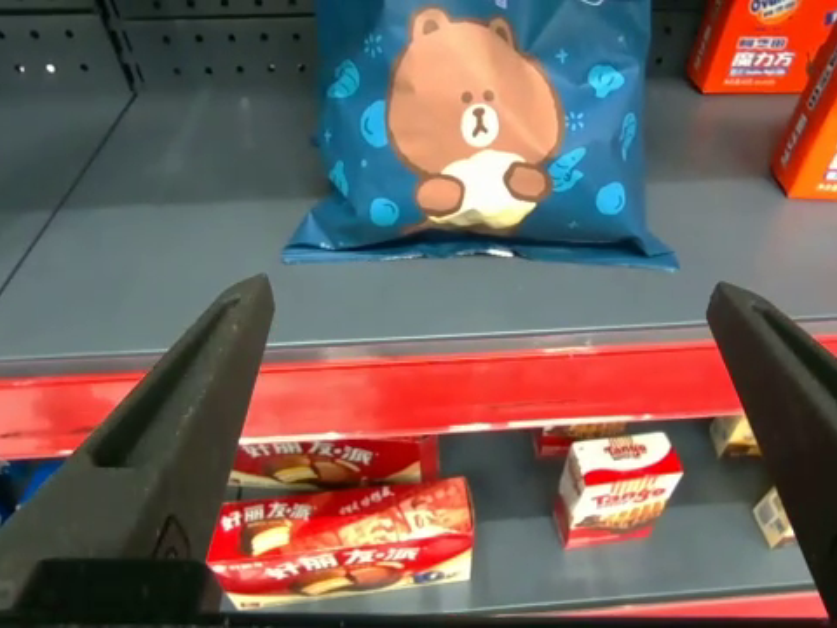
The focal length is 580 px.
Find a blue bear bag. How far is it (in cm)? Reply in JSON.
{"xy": [482, 131], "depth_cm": 25.4}
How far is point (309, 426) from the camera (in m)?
0.269
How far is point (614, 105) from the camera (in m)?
0.267
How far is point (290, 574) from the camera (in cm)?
50.4
